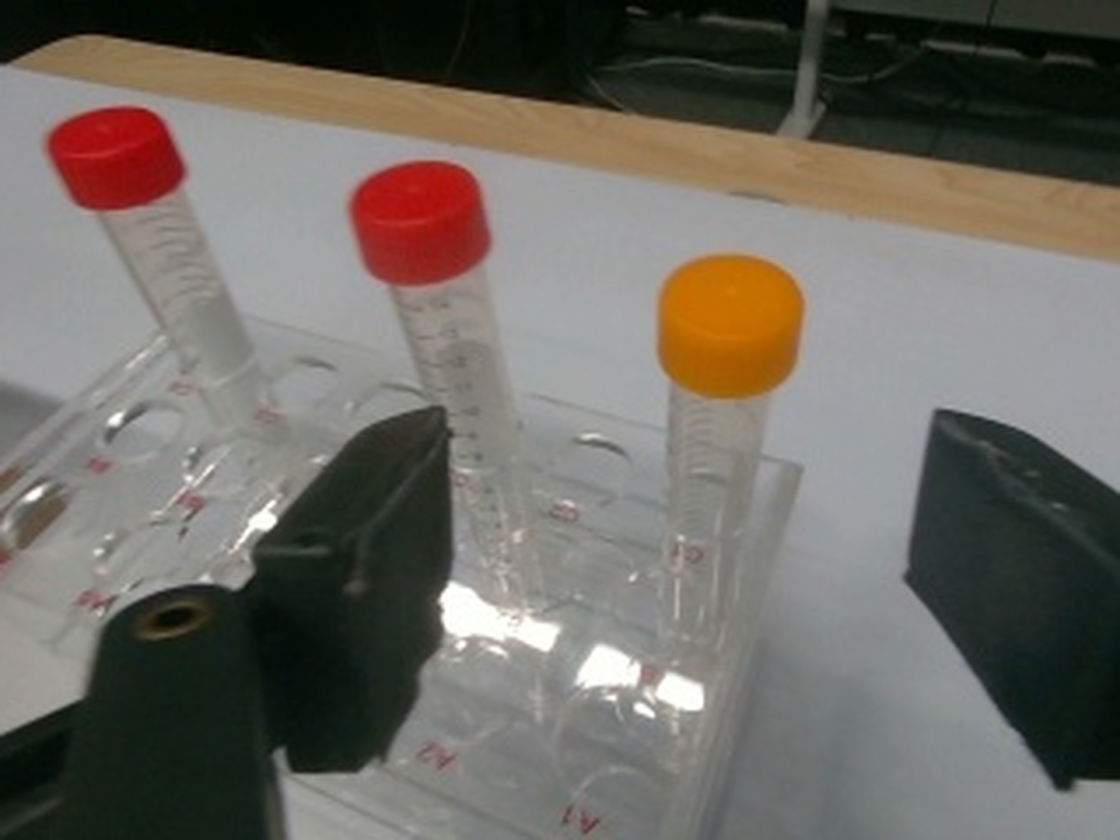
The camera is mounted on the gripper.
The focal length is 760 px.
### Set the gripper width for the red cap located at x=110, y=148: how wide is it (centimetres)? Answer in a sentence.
It measures about 2.0 centimeters.

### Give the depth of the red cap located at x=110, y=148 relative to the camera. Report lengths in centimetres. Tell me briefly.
13.5 centimeters, roughly.

